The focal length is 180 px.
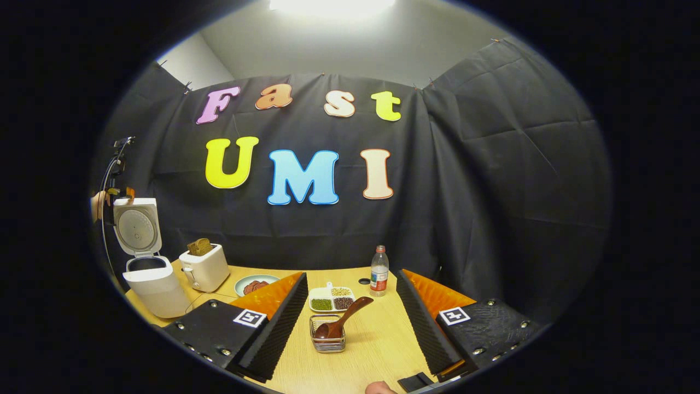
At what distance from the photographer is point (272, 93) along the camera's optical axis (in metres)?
0.813

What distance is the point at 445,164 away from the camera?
2.607 feet

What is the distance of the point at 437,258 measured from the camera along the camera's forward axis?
796 millimetres

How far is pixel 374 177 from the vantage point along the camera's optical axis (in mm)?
904

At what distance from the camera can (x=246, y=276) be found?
0.576 m

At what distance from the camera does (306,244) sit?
83.4cm

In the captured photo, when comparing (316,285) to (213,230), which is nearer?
(316,285)

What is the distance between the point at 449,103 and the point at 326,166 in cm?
85.0

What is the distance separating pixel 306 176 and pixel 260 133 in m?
0.393

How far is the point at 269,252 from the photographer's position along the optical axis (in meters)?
0.801

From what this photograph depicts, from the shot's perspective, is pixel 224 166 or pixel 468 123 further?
pixel 224 166

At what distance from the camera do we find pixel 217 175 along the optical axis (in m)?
0.736

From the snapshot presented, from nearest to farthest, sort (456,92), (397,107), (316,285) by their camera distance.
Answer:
(316,285) → (456,92) → (397,107)

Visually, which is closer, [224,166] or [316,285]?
[316,285]

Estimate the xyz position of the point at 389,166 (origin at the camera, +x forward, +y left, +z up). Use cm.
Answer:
(92.5, -20.8, 20.8)

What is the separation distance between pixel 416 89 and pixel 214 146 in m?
1.427

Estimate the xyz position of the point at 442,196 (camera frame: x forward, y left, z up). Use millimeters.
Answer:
(781, -447, 21)

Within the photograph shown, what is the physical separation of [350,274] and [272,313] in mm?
709

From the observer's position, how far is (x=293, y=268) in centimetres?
82.0

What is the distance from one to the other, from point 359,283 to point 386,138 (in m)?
0.850

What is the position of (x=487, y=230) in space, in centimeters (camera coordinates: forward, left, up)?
(57.2, -57.8, -14.5)

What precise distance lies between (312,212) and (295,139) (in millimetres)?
442

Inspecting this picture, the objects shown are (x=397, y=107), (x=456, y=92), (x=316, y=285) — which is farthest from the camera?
(x=397, y=107)
